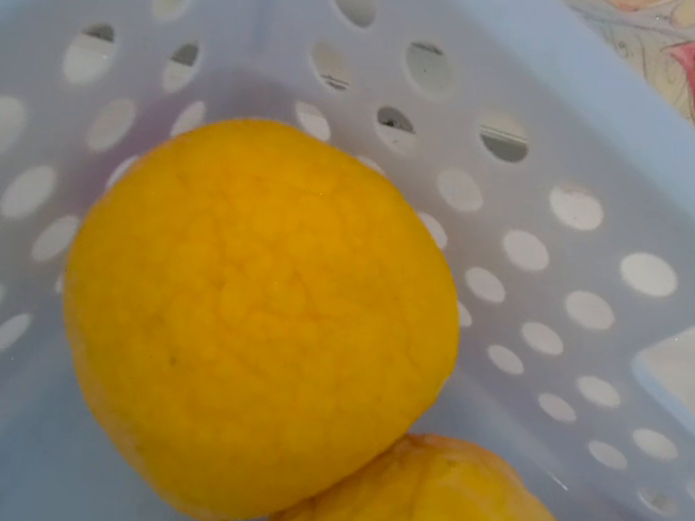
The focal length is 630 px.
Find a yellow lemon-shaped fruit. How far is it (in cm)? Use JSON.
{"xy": [258, 298], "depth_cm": 8.3}
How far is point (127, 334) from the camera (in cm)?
8.3
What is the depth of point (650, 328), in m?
0.10
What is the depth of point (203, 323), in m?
0.08
